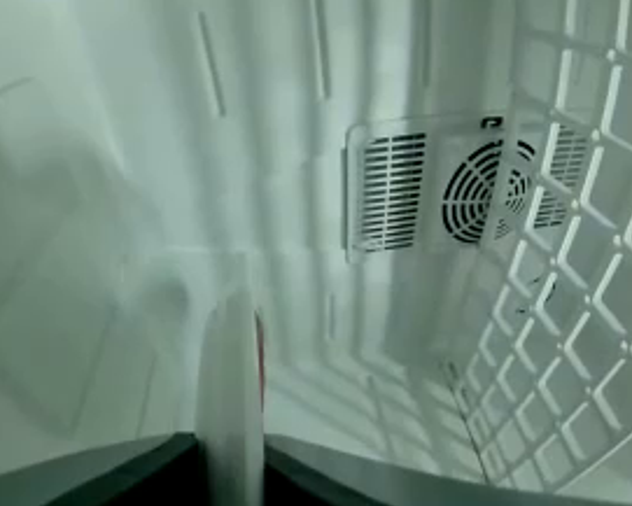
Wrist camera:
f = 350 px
**Question:** Hey, which is nearer the camera, the spot at pixel (355, 469) or the spot at pixel (68, 10)?
**Answer:** The spot at pixel (355, 469)

**Question:** Based on this photo, what's the distance between the spot at pixel (68, 10) and the spot at pixel (455, 465) in m?
**Answer:** 0.401 m

**Question:** From the viewpoint of this shot, is the spot at pixel (455, 465) under 0.7 m away? Write 1 for yes and 0 for no.
**Answer:** 1

**Question:** If I drew a straight line from the spot at pixel (229, 266) to the spot at pixel (385, 397), how long would it be in m?
**Answer:** 0.188 m

**Question:** What distance separates the spot at pixel (229, 266) from the camera in m?
**Answer:** 0.251 m

**Question:** what's the gap in depth from the spot at pixel (402, 33) to the spot at pixel (385, 397)
I need it in m.
**Answer:** 0.140 m

**Question:** Distance from camera to the spot at pixel (353, 117): does it exceed 0.14 m? Write 1 for yes and 0 for no.
**Answer:** 1

**Question:** how far is it the spot at pixel (402, 33) to the spot at pixel (353, 117)
I need it in m.
**Answer:** 0.053 m

